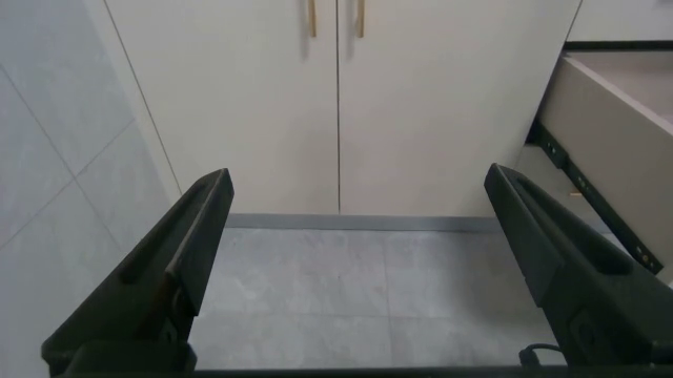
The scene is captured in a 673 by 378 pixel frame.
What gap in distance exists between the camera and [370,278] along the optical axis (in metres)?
0.905

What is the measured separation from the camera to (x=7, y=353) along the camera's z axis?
477mm

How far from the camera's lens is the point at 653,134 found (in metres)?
0.461

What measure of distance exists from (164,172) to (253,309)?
41.1cm

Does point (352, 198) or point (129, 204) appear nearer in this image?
point (129, 204)

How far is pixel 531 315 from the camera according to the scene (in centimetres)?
81.1

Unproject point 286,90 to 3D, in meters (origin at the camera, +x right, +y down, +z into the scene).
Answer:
(-0.101, -0.211, 0.700)

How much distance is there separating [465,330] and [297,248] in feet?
1.617

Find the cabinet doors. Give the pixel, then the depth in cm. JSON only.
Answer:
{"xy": [337, 95], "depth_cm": 70.2}

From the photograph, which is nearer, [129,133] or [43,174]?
[43,174]

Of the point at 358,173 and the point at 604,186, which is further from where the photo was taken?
the point at 358,173

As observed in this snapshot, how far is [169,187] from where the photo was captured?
888 mm

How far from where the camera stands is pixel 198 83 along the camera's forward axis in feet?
2.279

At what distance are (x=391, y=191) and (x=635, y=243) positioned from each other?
49.1cm

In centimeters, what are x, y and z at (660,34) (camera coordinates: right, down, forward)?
(58.5, -28.6, 60.0)

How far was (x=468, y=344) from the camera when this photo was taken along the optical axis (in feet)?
2.485

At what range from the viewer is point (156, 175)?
84.3 cm

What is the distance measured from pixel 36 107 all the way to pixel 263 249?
24.45 inches
